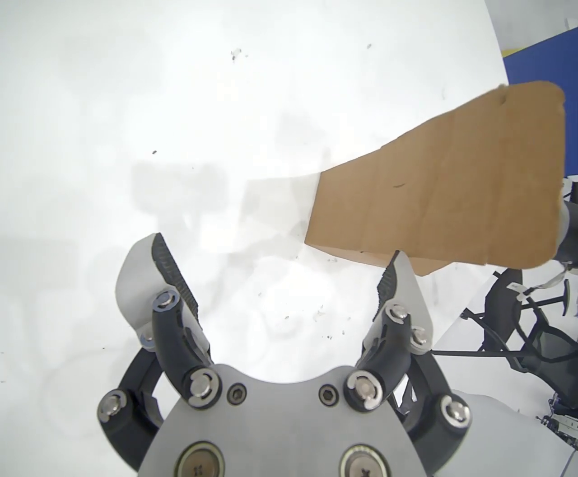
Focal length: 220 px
What is the distance between pixel column 142, row 393 and pixel column 361, row 50, measured point to point? I need it in mm. No need to be exact. Return JSON. -> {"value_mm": 359}
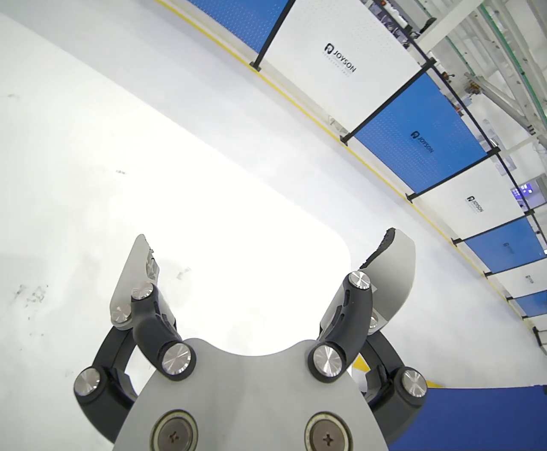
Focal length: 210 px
What is the distance between pixel column 26, row 141 and pixel column 81, row 352, measured point to point? I need it in mm. No need to be exact. Return JSON. -> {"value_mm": 252}
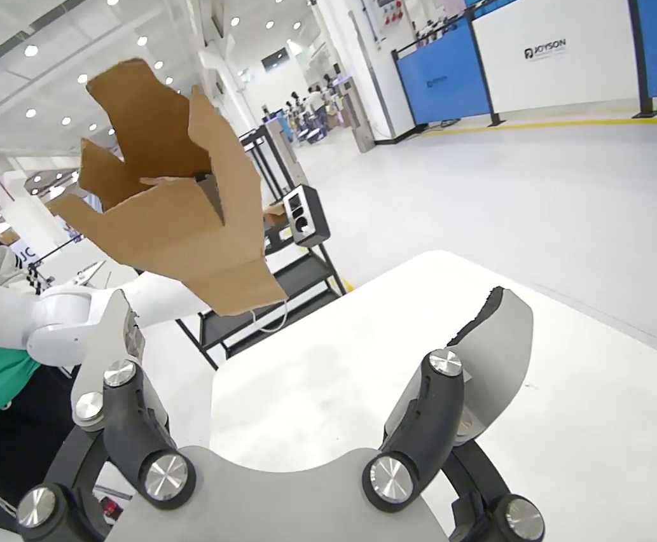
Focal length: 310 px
What is the distance between pixel column 434, row 155 and pixel column 98, row 44, measured point to point? I need it in mm. No need to be exact. Return JSON. -> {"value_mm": 4869}
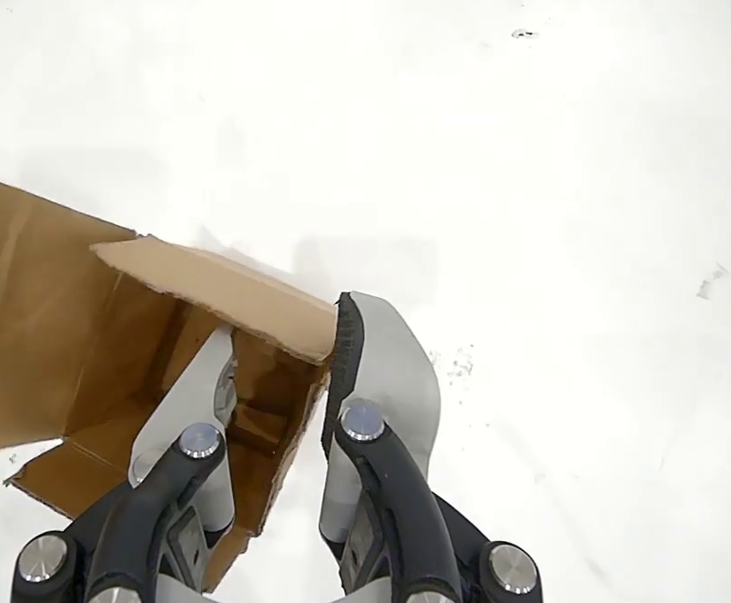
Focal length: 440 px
What is the distance between pixel column 474, row 193 and pixel column 705, row 245, measured point to point? I need it in mm. No need to be exact. Return JSON. -> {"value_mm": 128}
